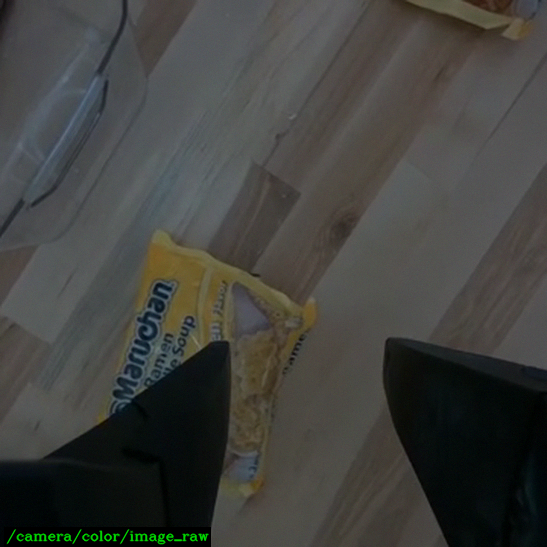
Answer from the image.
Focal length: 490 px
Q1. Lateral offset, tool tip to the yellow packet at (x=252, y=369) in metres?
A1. Left 0.016 metres

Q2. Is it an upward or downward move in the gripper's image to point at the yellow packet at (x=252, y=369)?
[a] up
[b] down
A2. b

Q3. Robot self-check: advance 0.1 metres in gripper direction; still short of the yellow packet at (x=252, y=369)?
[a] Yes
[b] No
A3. a

